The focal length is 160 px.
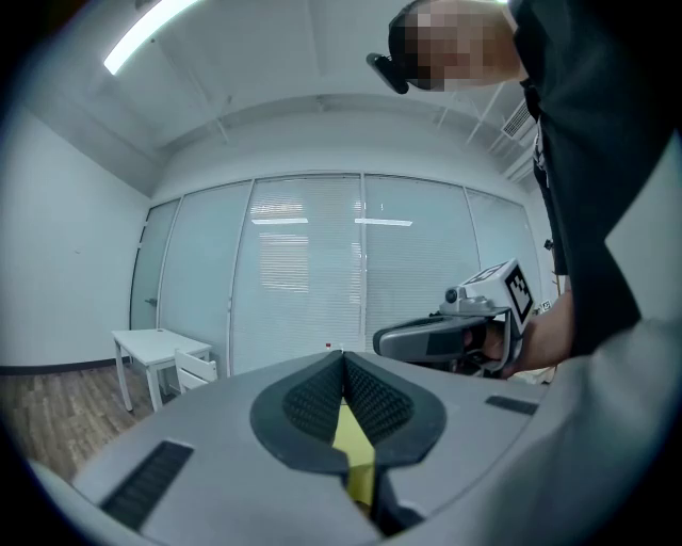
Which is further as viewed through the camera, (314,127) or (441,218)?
(314,127)

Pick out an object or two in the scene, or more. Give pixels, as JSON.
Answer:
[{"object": "glass wall", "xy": [309, 278]}, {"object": "small white table", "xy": [161, 344]}]

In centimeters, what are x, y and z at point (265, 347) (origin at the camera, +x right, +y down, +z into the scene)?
(-64.3, 63.8, 123.2)

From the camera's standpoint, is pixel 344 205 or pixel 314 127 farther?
pixel 314 127

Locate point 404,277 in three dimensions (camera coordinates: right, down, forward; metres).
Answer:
(0.528, 0.043, 1.290)

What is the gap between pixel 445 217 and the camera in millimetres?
1366

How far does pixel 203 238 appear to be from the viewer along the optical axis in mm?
1381

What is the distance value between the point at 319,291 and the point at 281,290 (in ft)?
1.045

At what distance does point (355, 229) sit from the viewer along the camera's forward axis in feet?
4.461

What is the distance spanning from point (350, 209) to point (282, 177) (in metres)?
0.795

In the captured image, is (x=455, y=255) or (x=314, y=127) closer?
(x=455, y=255)

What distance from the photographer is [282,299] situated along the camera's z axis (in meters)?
1.287

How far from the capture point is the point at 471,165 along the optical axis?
1.469 m

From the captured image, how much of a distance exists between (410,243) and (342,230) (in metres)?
0.608

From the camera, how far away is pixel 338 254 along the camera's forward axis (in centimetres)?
133.0

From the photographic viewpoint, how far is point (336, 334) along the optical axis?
1238 millimetres

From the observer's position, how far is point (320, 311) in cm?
126.7

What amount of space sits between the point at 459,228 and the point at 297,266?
5.176 ft
